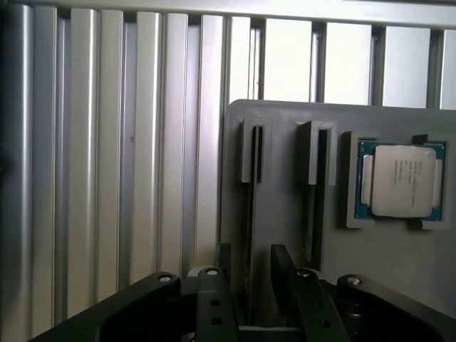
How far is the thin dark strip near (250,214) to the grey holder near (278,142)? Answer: 4.8 centimeters
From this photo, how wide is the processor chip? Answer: 5.1 centimeters
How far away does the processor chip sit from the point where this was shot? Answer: 16.3 centimeters
